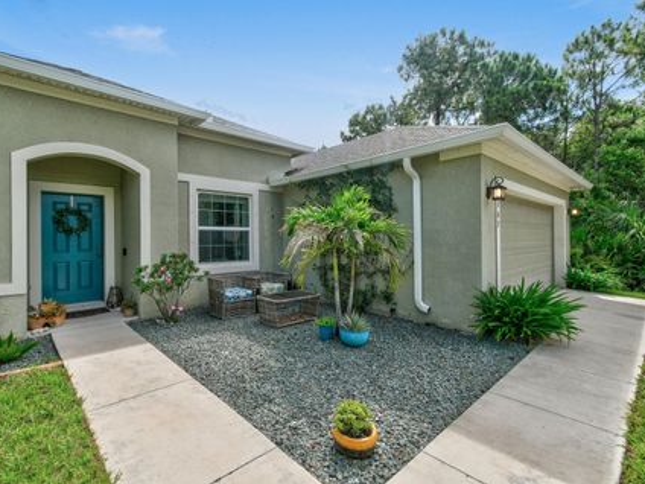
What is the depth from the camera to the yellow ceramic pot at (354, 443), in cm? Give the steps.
Edge pixels: (332, 439), (379, 435)
Actual size across the view ~ 35.3 cm
Size in the image = sqrt((379 - 332)**2 + (439 - 435)**2) = 47 px
Focal length ~ 310 px
Depth = focal length * actual size / size in the image = 310 * 35.3 / 47 = 232.8 cm
